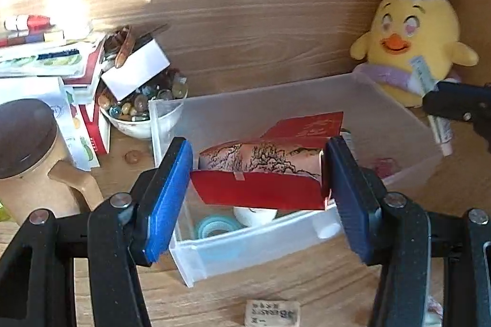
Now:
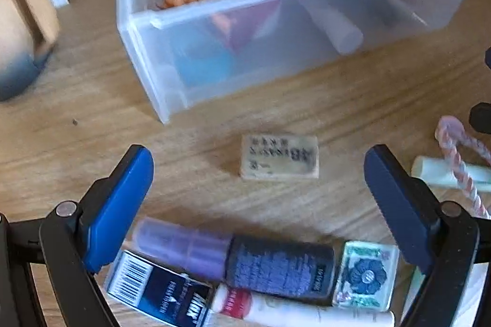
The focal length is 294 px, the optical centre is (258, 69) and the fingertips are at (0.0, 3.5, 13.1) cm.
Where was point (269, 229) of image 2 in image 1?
out of view
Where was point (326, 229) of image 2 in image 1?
out of view
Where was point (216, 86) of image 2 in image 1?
[227, 264]
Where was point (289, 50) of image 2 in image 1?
[284, 241]
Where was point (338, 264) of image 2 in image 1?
out of view
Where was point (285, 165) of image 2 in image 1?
[276, 320]
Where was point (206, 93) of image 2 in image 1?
[220, 269]
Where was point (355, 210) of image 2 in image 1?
out of view
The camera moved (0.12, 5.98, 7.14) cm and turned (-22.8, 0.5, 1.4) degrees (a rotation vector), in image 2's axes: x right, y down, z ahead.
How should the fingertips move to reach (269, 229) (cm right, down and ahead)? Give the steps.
In image 1: out of view, so can't triangulate
Depth ≈ 13.1 cm
Right of the camera ≈ 0.5 cm
Down from the camera ≈ 8.0 cm
From the fingertips = (right, down, depth) − fingertips = (0.5, 8.0, 13.1) − (0.0, 3.5, 13.1) = (0.5, 4.5, 0.0) cm
Is that point where the fingertips would close? no
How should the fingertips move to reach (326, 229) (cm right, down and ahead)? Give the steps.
In image 1: out of view, so can't triangulate
Depth ≈ 13.1 cm
Right of the camera ≈ 3.5 cm
Down from the camera ≈ 8.2 cm
From the fingertips = (right, down, depth) − fingertips = (3.5, 8.2, 13.1) − (0.0, 3.5, 13.1) = (3.5, 4.7, 0.0) cm
Is that point where the fingertips would close? no
